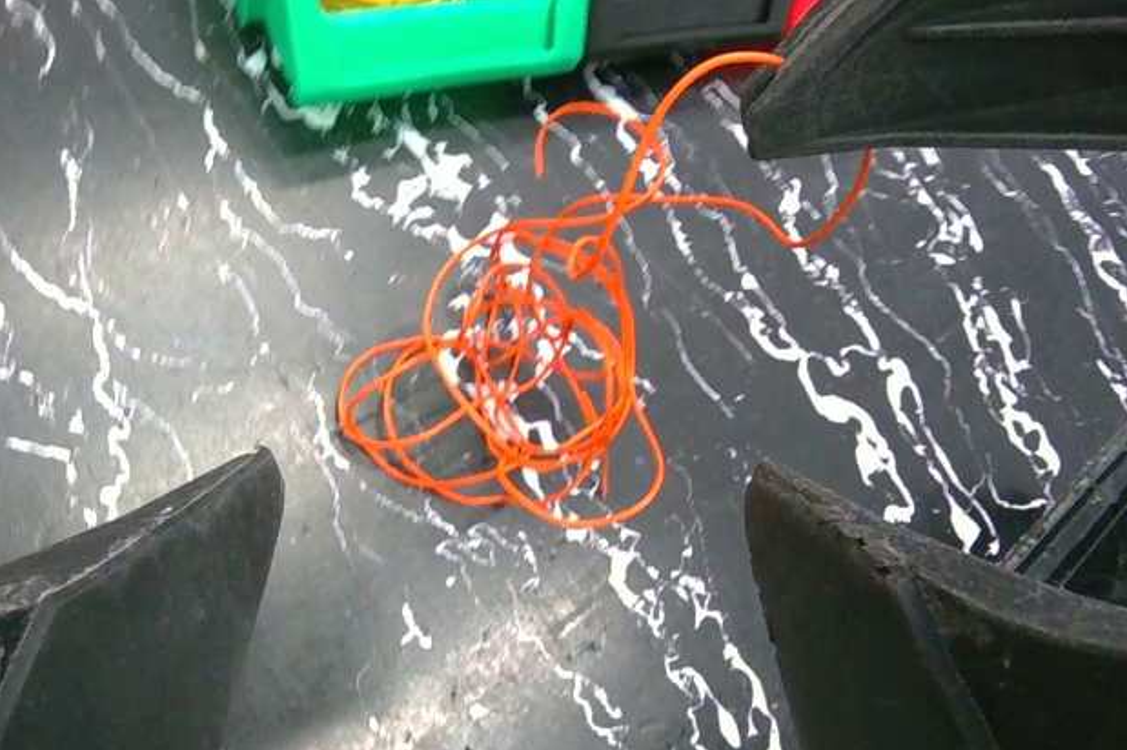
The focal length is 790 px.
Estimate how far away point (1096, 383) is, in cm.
44.0
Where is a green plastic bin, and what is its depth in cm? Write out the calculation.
Pixel: (503, 35)
Edge pixels: (241, 21), (587, 21)
Size in the image = 587 − 241 = 346 px
True size ≈ 13.2 cm
Depth = focal length × true size / size in the image = 790 × 13.2 / 346 = 30.1 cm
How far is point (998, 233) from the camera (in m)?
0.445
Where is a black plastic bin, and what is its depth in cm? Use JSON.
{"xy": [718, 2], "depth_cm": 34.7}
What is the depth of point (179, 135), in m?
0.277
